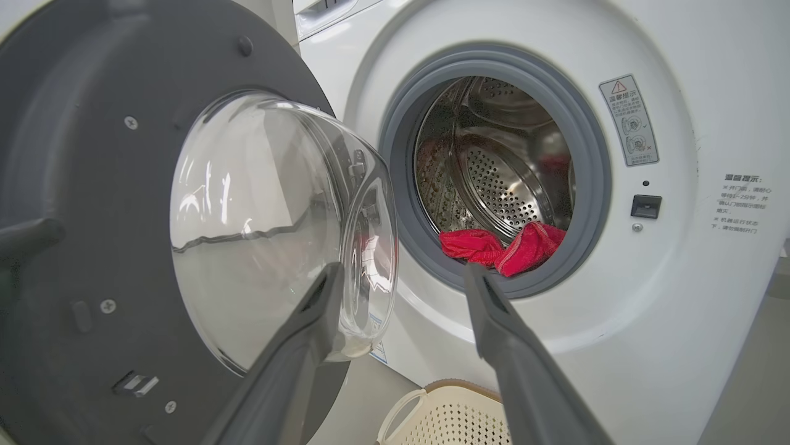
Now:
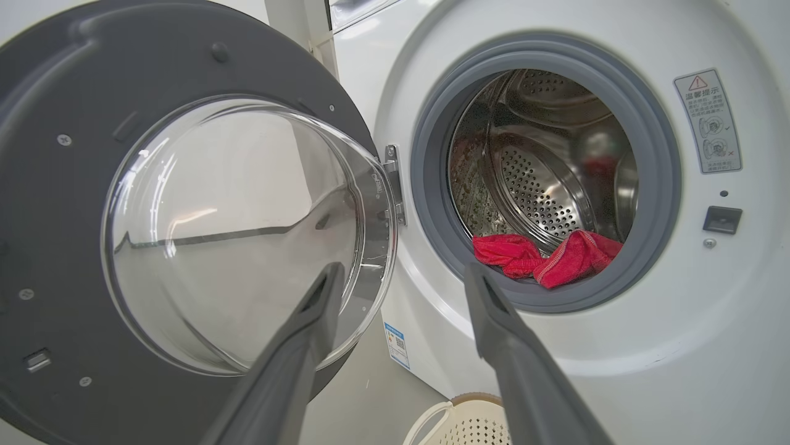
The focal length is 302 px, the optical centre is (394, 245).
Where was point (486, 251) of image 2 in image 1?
[451, 245]
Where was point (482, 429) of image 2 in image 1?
[456, 413]
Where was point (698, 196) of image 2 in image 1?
[625, 186]
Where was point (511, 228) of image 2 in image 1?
[479, 224]
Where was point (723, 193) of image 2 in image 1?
[645, 182]
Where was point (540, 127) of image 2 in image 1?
[501, 128]
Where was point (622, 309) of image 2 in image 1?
[569, 291]
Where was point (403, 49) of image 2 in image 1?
[366, 56]
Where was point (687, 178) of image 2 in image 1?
[615, 170]
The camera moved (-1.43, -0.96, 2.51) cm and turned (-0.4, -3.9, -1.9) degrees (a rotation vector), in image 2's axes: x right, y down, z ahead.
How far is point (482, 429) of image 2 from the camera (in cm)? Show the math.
Same point in image 1: (456, 413)
Lens distortion: small
Corrected for the turn = (456, 413) rotated by (0.4, 3.9, 1.9) degrees = (472, 415)
Parallax in y = 415 - 429 = -14 px
Pixels from centre = 415 - 245 = 170 px
Depth = (focal length * move down - pixels from centre * move ahead) / parallax = (302 * (-0.96) - 170 * 2.51) / (-14) = (-289.92 - 426.7) / (-14) = -716.62 / (-14) = 51.2 cm
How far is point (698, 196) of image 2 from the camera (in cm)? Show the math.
Same point in image 1: (625, 186)
Lens distortion: too large to triangulate
Depth by eye ~ 25.1 cm
